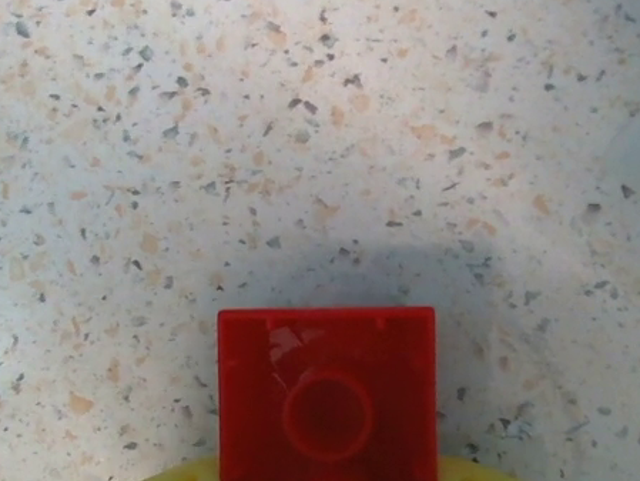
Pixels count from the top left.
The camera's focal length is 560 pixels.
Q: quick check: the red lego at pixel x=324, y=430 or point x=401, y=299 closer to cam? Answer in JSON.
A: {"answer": "red lego at pixel x=324, y=430"}
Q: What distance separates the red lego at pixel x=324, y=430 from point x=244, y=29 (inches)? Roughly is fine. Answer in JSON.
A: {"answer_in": 3}
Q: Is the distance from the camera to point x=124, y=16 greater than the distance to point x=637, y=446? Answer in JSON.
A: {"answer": true}
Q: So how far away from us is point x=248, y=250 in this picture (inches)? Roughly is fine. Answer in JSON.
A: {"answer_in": 4}
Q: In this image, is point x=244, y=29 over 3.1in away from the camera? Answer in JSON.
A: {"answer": true}
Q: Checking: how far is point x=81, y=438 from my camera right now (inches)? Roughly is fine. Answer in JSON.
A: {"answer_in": 4}
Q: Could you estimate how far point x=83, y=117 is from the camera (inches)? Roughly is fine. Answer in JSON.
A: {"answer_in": 5}
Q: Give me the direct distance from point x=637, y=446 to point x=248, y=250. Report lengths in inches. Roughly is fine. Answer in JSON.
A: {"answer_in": 3}
